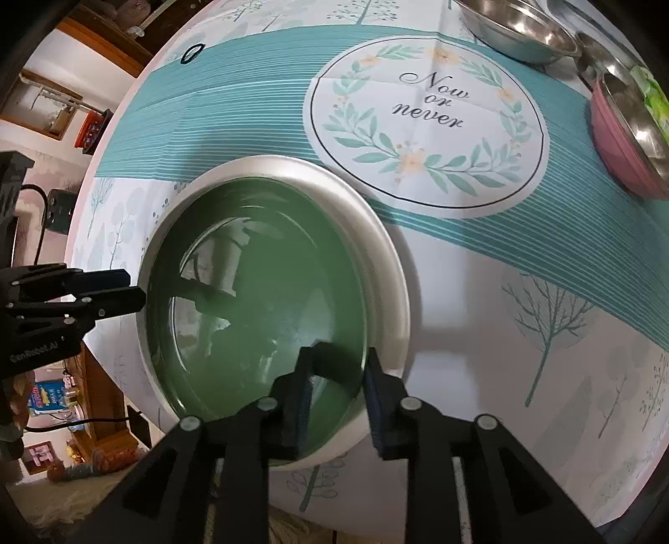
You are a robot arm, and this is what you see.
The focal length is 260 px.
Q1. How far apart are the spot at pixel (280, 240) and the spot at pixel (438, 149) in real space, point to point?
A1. 12.1 cm

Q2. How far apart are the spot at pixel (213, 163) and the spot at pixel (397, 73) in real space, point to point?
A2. 17.3 cm

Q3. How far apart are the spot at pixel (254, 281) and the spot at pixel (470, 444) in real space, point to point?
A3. 14.0 cm

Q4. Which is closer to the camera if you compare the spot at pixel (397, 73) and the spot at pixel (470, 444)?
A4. The spot at pixel (470, 444)

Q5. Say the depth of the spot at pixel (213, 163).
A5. 18.2 cm

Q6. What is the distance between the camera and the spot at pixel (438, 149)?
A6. 14.4 cm

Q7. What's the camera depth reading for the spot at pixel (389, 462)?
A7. 14.4 cm

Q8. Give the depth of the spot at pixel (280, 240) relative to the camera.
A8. 14.4 cm

